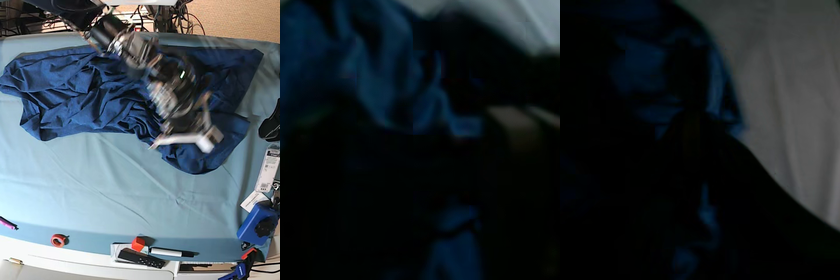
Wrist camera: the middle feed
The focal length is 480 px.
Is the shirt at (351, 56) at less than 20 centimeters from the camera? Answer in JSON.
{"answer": false}
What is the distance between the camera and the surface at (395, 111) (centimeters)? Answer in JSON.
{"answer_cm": 30.1}
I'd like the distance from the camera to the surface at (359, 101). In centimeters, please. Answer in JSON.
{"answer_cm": 28.3}
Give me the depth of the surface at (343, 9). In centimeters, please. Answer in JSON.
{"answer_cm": 30.8}
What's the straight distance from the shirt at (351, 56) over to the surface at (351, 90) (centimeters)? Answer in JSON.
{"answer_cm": 2.6}
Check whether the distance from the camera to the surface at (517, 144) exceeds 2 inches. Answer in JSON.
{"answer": true}
